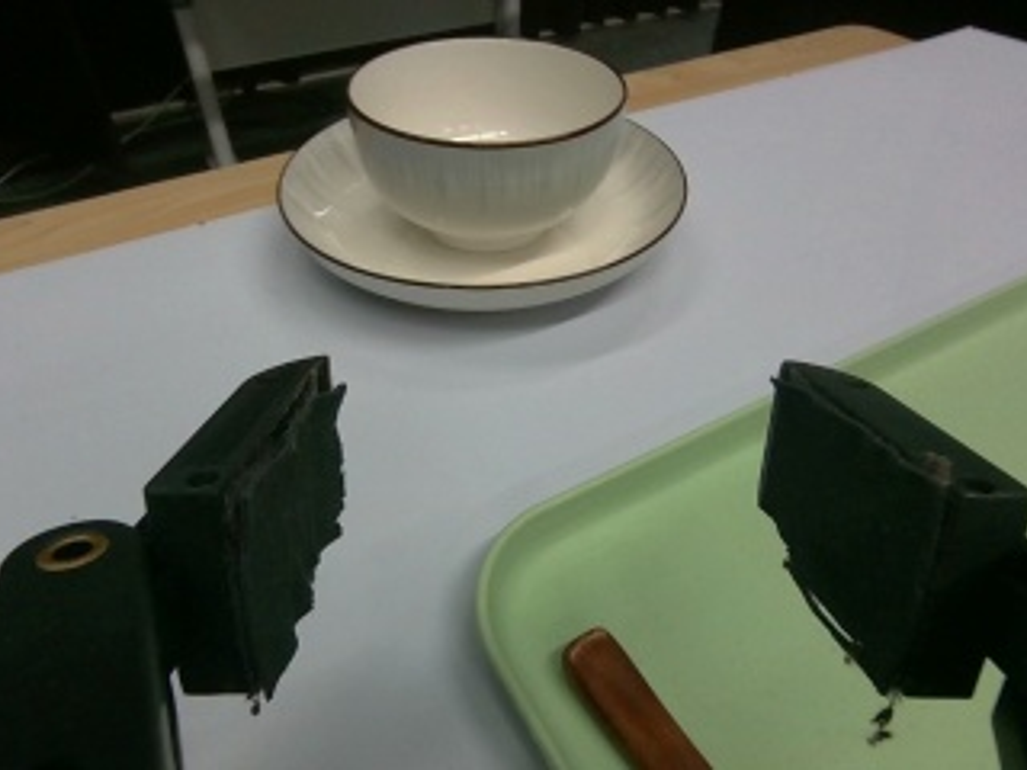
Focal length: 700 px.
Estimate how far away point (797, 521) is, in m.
0.095
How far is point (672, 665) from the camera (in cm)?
17.4
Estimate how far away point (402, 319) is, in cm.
28.4
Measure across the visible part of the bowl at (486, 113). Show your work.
Physical size: about 9.9 cm
Opposite edges: (357, 144), (617, 144)
Size in pixels = 617 - 357 = 260 px
